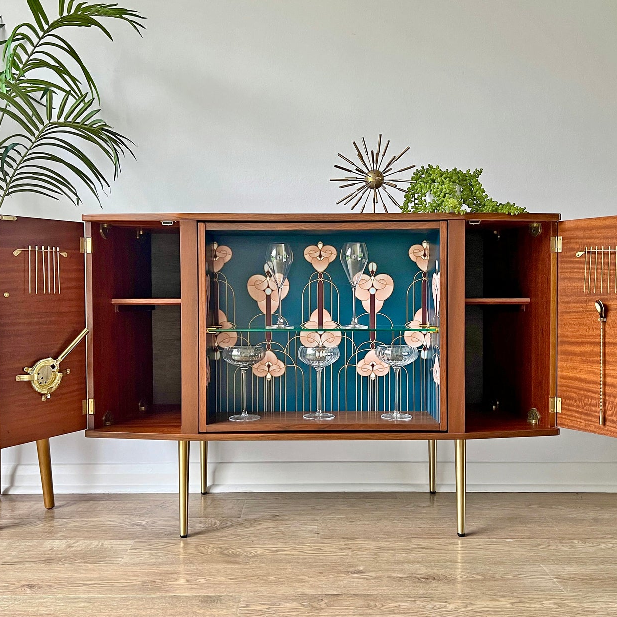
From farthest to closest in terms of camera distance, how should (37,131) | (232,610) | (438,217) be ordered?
(37,131)
(438,217)
(232,610)

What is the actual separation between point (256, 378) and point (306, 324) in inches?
11.1

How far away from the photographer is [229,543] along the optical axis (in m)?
2.03

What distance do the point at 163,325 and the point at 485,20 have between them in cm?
181

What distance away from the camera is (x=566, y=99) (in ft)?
8.33

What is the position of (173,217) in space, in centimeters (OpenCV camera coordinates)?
(-43, -29, 195)

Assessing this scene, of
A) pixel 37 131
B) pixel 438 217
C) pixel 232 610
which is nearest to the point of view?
pixel 232 610

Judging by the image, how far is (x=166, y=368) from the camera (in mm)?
2473

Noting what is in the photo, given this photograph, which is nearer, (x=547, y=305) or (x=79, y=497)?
(x=547, y=305)

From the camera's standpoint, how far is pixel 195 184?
8.38 ft

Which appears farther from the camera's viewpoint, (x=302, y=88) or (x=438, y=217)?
(x=302, y=88)

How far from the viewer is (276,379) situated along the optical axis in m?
2.27

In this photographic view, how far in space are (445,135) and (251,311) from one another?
3.69 ft

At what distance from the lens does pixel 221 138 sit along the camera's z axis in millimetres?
2546

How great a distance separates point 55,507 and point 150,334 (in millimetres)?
757

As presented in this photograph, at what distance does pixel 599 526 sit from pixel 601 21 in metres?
1.98

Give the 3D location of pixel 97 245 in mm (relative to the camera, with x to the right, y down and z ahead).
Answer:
(-704, -209, 2047)

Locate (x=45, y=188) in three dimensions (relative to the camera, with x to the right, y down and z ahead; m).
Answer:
(-0.98, -0.44, 2.29)

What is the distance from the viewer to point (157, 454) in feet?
8.50

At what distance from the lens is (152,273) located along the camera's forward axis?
246cm

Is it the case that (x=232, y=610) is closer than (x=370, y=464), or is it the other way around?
(x=232, y=610)

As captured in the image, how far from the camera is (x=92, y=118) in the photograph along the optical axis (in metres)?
2.54

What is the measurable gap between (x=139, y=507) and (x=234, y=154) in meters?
1.46
